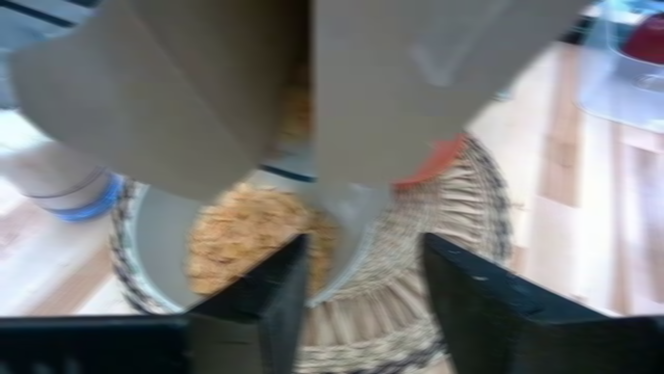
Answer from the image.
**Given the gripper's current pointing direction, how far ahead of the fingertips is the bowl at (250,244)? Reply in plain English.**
Estimated 128 mm.

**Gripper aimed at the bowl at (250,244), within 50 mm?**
no

